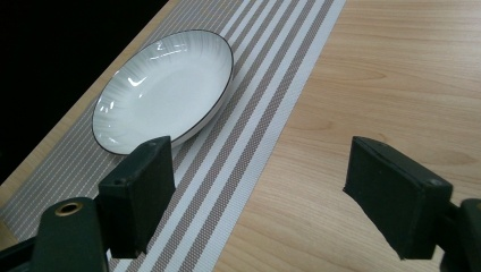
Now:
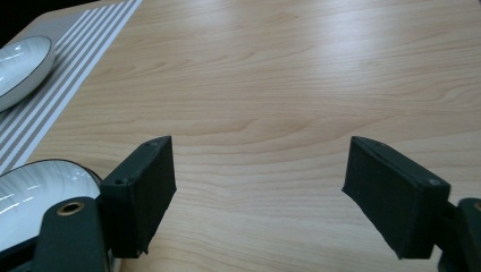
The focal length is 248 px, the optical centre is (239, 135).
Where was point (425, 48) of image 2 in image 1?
out of view
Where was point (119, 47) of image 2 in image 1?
[335, 76]
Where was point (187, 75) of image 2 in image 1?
out of view
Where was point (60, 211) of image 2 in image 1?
on the gripper
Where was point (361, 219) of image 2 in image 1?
out of view
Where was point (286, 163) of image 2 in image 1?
out of view
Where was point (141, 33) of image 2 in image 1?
[375, 58]
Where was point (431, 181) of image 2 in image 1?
on the gripper
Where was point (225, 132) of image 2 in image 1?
out of view
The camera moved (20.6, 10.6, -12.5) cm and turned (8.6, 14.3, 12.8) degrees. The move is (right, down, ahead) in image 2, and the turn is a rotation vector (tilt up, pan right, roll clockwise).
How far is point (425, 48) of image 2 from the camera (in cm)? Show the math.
In image 1: out of view, so can't triangulate
Estimated depth ≈ 21.6 cm
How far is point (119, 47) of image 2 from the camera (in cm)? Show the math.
In image 1: (335, 76)
Lens distortion: small
With the camera's turn undone = (335, 76) rotated by (-8.6, -14.3, -12.8) degrees = (258, 105)
Parallax in x = 258 - 119 = 139 px
Pixels from centre = 258 - 239 = 19 px
Depth = (focal length × move right - pixels from centre × move ahead) / parallax = (248 × 20.6 - 19 × (-12.5)) / 139 = (5108.8 - (-237.5)) / 139 = 5346.3 / 139 = 38.5 cm
